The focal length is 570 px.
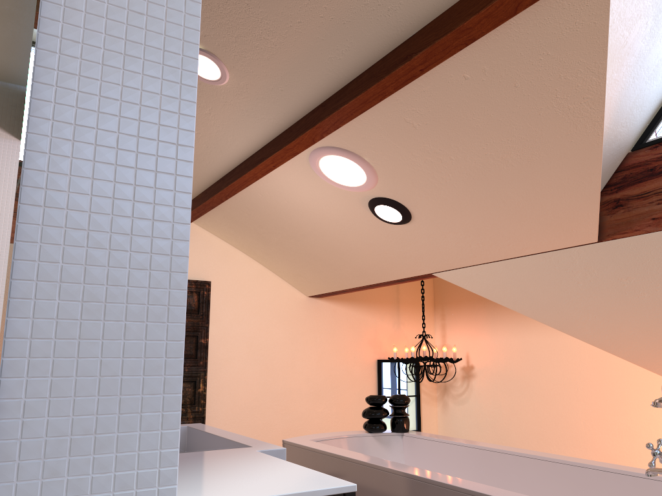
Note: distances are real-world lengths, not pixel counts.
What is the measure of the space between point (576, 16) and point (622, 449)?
9.93 feet

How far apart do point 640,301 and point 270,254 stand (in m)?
2.51

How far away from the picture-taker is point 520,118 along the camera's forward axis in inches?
81.5

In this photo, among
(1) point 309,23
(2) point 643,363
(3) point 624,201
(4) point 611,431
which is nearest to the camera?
(1) point 309,23

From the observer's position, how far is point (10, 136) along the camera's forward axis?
1.74ft

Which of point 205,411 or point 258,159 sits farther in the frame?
point 205,411

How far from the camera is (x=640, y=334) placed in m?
2.59

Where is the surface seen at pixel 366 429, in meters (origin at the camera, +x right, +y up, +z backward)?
(0.20, -0.88, -3.16)

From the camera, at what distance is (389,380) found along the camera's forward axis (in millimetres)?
4958

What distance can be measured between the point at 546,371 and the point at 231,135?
9.38ft

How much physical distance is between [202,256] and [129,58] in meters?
3.70

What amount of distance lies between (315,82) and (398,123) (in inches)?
14.8

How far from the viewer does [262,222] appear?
12.4ft

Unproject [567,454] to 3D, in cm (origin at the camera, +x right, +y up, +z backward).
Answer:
(167, -130, -404)

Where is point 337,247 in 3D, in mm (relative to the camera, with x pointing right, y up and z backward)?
(39, 151, -3634)

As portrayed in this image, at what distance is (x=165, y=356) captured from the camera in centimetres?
59

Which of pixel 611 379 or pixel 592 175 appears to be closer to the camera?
pixel 592 175

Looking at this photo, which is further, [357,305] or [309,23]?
[357,305]

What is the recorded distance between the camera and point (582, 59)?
176cm

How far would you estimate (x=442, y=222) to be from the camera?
9.43 feet

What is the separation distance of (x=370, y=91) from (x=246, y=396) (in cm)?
279

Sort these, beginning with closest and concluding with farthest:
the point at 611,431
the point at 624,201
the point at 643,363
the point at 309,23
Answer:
the point at 309,23
the point at 624,201
the point at 643,363
the point at 611,431

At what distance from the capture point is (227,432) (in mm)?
1644
